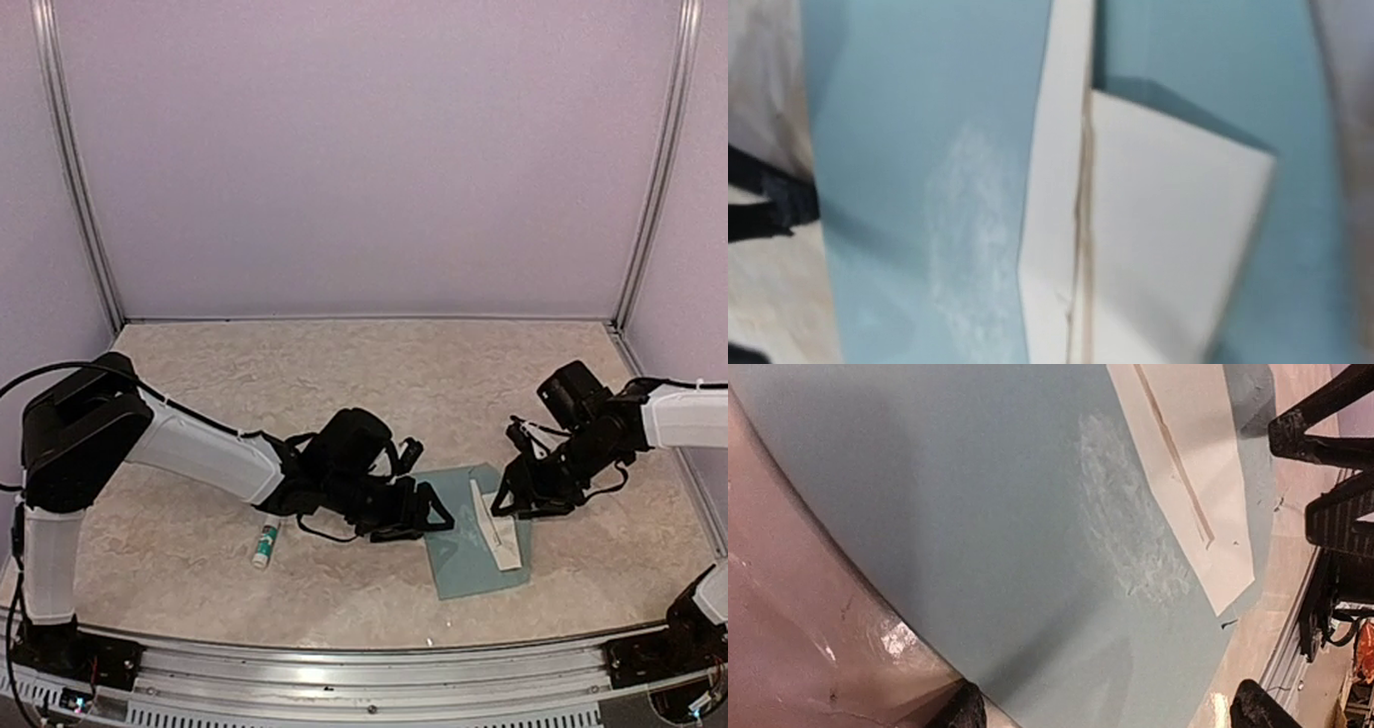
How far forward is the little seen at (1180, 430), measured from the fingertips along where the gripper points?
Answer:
9.1 cm.
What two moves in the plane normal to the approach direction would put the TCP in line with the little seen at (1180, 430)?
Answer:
2.9 cm to the right; 3.8 cm up.
